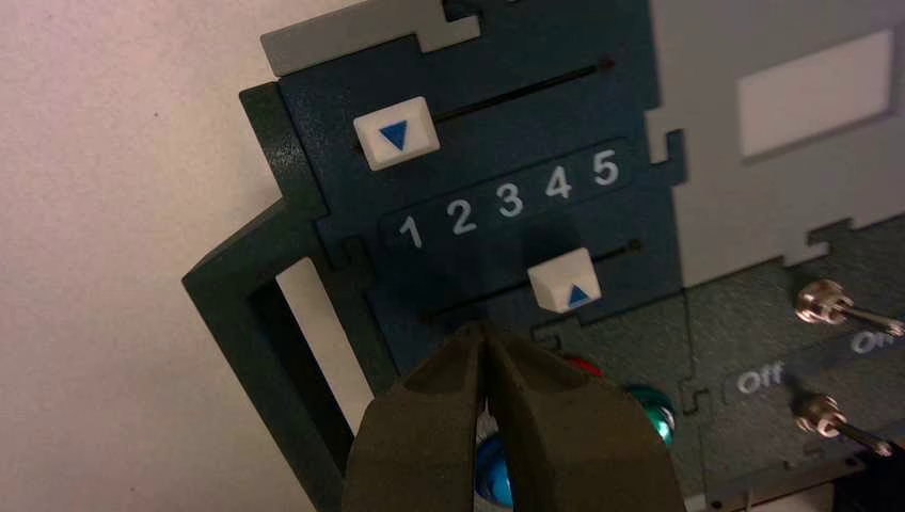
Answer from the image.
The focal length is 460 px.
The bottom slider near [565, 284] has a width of 0.019 meters.
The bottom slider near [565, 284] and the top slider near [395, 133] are 0.062 meters apart.
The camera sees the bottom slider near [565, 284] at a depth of 0.130 meters.
